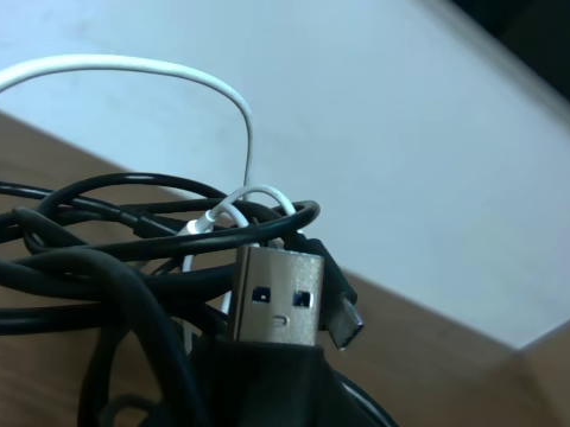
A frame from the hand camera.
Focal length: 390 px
- pixel (367,180) depth from viewpoint: 560 millimetres.
- depth order pixel (329,158) vs pixel (312,400) - farther: Pixel (329,158).
- pixel (10,373) depth estimate: 273 millimetres.
- depth at pixel (406,80): 482 millimetres.
